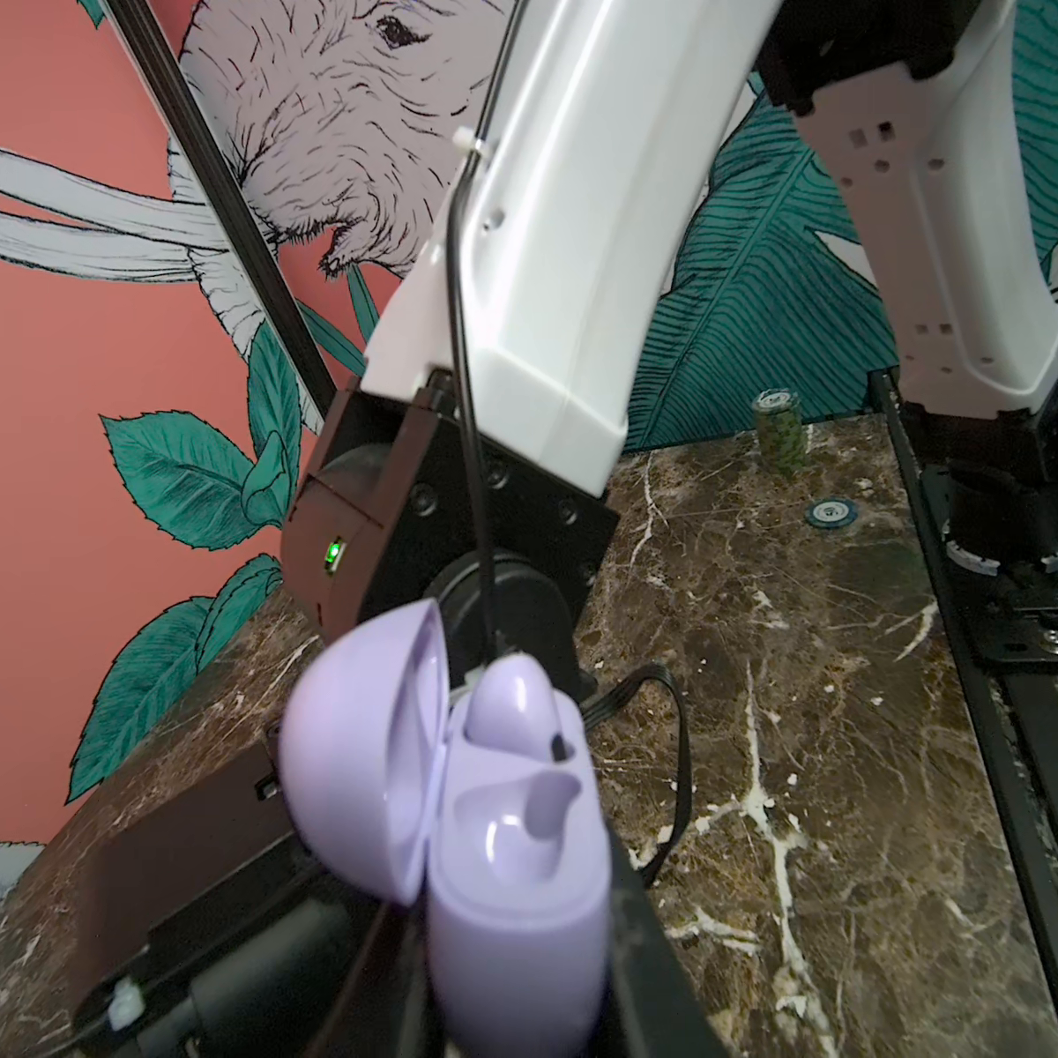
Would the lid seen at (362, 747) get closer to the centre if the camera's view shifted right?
no
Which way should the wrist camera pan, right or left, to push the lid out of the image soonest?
right
